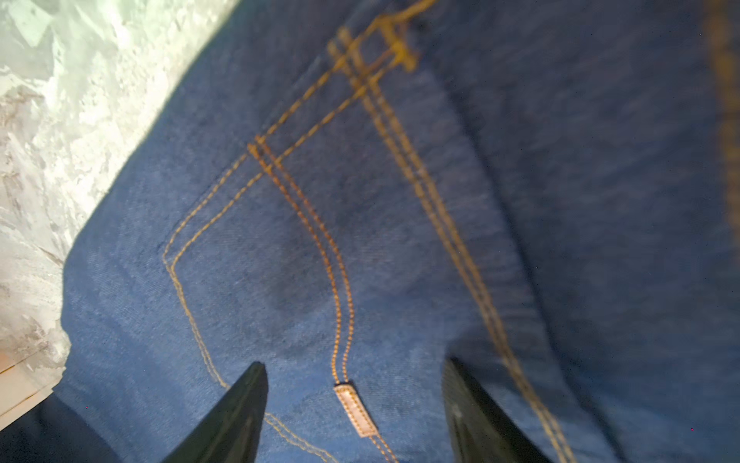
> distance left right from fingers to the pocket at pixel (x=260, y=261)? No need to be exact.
left 4 centimeters
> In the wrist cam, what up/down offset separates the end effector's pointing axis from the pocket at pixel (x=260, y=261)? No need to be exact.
up 3 centimeters
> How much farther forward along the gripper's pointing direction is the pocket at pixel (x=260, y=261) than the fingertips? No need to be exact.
3 centimeters
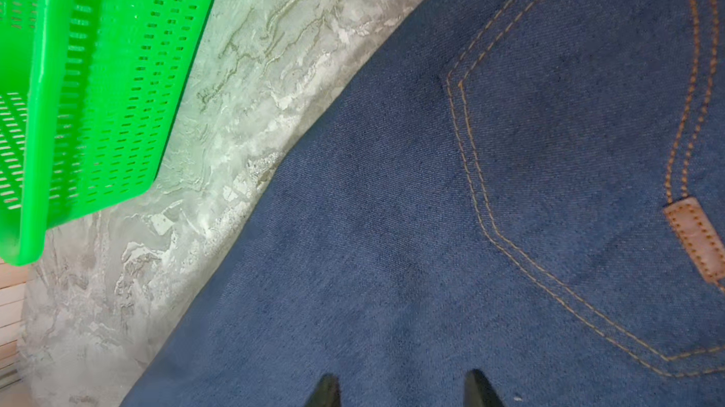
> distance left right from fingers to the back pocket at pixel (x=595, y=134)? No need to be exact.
right 8 centimeters
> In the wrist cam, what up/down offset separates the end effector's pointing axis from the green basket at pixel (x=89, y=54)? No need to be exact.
up 7 centimeters
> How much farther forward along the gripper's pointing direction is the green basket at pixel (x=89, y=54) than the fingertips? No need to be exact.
14 centimeters
